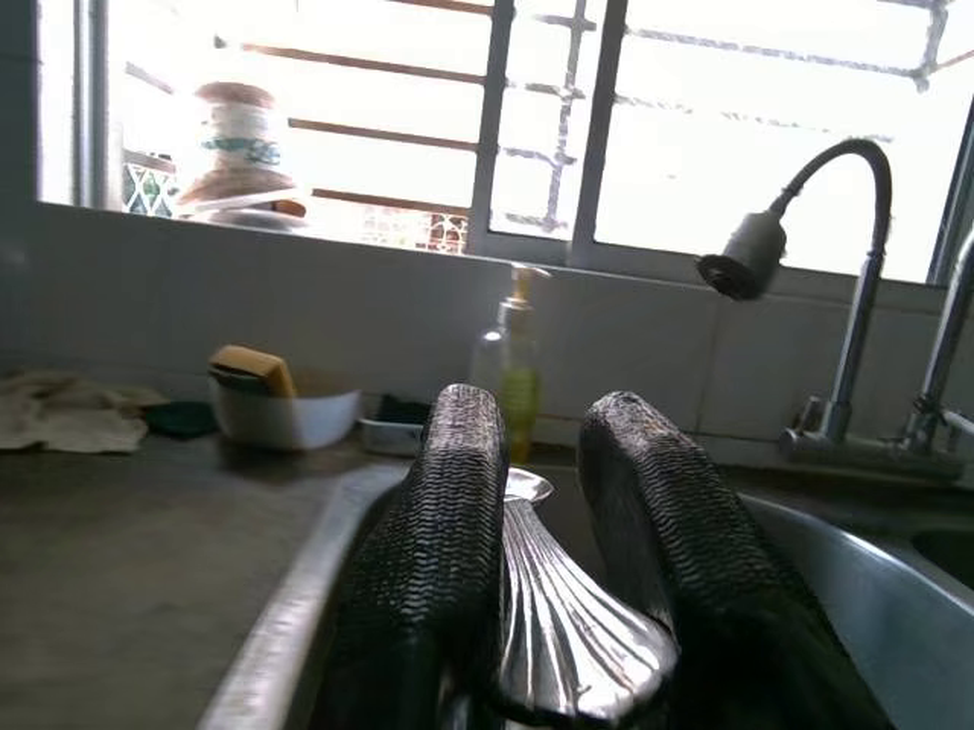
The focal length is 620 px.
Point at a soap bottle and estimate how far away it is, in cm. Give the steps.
Location: (506, 350)
Edges: (471, 359), (537, 365)
Apparent span = sqrt((537 - 471)^2 + (365 - 359)^2) = 66 px
True span: about 6.4 cm
Distance = focal length * true span / apparent span = 620 * 6.4 / 66 = 60.1 cm
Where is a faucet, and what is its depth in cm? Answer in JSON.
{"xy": [738, 272], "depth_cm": 43.9}
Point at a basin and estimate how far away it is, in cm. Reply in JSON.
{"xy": [901, 615], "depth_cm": 48.7}
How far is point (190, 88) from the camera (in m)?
0.803
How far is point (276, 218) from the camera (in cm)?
81.8
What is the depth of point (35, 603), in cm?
30.7
